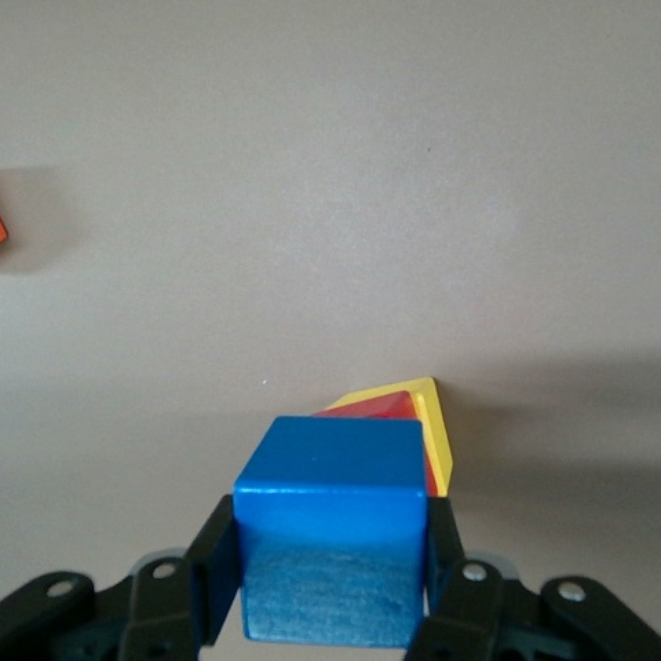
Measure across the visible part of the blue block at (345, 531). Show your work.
Real size ≈ 4.8 cm
Edge pixels: (239, 528), (423, 534)
Size in pixels = √((423 − 239)² + (534 − 528)²) = 184 px
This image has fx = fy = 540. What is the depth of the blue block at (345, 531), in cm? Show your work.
Distance from the camera = focal length × real size ÷ size in pixels = 540 × 4.8 ÷ 184 = 14.1 cm
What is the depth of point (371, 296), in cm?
28.6
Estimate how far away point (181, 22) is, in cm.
29.7
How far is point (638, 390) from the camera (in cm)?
26.1
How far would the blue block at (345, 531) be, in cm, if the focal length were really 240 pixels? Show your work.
Distance from the camera = focal length × real size ÷ size in pixels = 240 × 4.8 ÷ 184 = 6.3 cm
